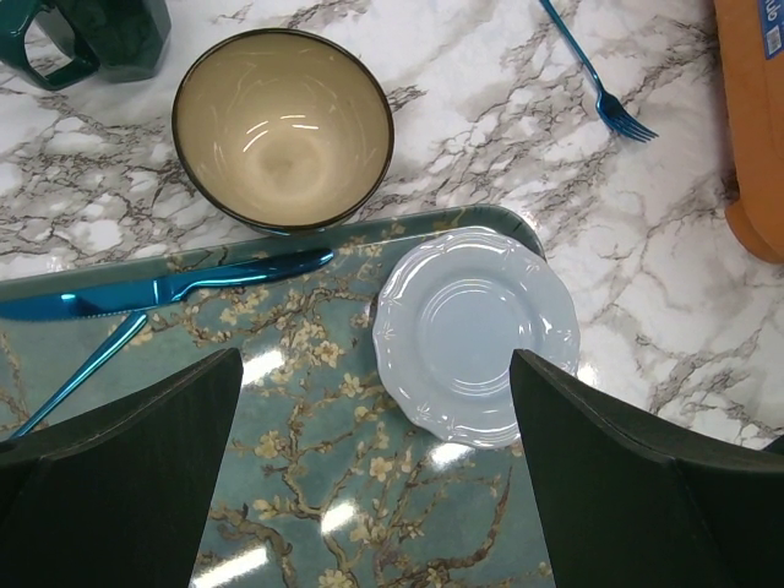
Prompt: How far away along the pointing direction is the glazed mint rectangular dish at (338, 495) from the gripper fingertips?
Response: 2.1 cm

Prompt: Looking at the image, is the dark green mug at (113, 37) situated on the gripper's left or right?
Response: left

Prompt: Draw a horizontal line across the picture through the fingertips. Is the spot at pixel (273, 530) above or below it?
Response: below

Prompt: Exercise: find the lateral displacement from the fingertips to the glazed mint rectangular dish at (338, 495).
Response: left: 3.1 cm

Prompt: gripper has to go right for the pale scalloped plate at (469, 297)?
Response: yes

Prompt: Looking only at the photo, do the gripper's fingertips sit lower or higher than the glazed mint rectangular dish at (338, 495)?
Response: higher

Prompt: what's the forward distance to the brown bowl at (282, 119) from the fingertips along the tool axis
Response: 22.6 cm

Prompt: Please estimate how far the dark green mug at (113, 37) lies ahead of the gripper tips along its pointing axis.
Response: 22.0 cm

